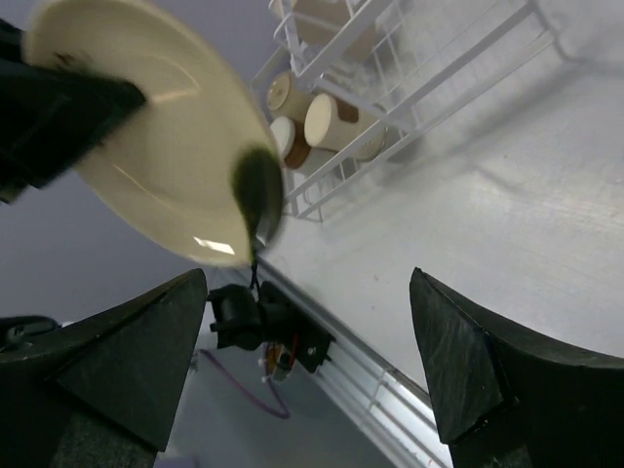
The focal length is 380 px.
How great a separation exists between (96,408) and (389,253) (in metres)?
0.47

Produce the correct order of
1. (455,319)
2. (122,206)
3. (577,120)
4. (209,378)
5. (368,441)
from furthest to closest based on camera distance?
(209,378)
(368,441)
(577,120)
(122,206)
(455,319)

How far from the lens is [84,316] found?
0.73 m

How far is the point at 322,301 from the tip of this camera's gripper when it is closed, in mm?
466

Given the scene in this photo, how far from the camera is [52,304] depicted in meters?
0.69

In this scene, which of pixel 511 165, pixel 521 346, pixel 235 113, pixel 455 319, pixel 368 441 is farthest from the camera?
pixel 368 441

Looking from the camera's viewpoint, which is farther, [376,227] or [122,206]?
[376,227]

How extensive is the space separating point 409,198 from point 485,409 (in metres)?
0.45

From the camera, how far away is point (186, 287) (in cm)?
12.8

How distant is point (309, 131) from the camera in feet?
1.59

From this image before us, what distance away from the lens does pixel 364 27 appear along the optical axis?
0.28 m

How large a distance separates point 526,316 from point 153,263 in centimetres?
67.5

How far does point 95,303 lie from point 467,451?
2.631ft

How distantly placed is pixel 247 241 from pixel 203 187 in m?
0.04

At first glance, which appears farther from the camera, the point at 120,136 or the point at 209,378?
the point at 209,378

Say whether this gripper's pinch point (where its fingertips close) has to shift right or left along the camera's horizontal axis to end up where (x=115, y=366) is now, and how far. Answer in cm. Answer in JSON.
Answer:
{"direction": "left", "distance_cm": 4.0}

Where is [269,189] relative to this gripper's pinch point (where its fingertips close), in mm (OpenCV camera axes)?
(-19, -39, 38)

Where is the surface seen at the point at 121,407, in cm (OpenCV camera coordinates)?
(-4.6, 4.0, 8.7)

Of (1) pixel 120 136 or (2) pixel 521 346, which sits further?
(1) pixel 120 136

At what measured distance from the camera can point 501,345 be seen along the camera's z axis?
0.08 m

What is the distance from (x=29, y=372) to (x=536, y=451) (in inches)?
3.36

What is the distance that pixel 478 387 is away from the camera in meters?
0.08

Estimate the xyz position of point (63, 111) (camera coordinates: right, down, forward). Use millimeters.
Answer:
(-131, -62, 195)

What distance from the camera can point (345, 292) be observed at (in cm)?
57.3

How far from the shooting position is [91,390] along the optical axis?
76 mm

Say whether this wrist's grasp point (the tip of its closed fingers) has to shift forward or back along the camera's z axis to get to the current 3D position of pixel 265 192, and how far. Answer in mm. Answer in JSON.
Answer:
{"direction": "forward", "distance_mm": 40}

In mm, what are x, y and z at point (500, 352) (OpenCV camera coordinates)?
(35, 24, 74)
